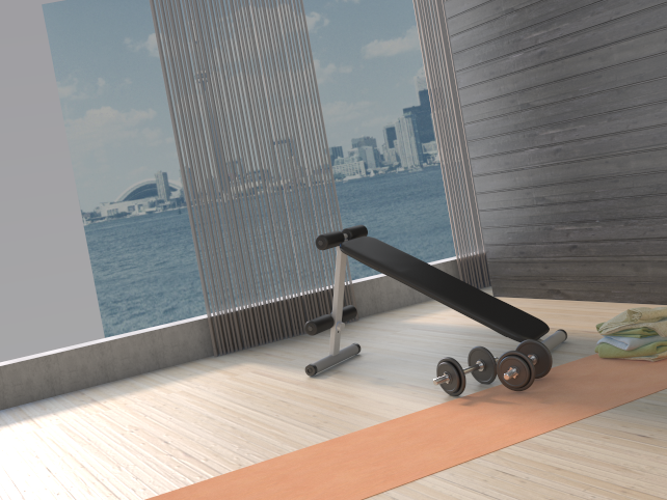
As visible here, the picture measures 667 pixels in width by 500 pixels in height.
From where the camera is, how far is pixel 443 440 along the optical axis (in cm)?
339

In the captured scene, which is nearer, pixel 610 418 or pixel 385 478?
pixel 385 478

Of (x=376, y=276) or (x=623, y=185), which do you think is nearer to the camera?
(x=623, y=185)

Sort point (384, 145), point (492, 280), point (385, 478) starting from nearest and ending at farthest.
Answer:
point (385, 478), point (492, 280), point (384, 145)

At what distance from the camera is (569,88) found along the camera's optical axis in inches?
218

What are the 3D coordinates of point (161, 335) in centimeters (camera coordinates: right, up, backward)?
(-112, -56, -610)

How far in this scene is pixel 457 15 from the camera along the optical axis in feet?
20.9

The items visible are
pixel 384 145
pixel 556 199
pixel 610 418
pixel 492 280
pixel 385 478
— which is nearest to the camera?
pixel 385 478

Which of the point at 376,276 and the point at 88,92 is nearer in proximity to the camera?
the point at 376,276

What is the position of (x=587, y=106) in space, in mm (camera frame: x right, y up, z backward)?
(1515, 858, -5422)

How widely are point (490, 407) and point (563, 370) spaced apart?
21.7 inches

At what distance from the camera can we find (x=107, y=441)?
4.35 meters

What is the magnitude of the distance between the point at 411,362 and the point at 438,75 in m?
2.93

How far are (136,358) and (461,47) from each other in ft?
10.0

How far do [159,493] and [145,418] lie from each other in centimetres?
133

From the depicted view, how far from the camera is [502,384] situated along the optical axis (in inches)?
160

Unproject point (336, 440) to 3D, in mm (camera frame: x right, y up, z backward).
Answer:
(11, -751, -3656)

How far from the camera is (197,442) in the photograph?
403cm

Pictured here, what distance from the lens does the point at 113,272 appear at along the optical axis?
36.6 meters

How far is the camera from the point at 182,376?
5706 millimetres

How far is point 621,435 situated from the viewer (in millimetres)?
3086

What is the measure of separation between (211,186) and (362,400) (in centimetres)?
244

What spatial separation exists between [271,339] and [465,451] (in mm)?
3266
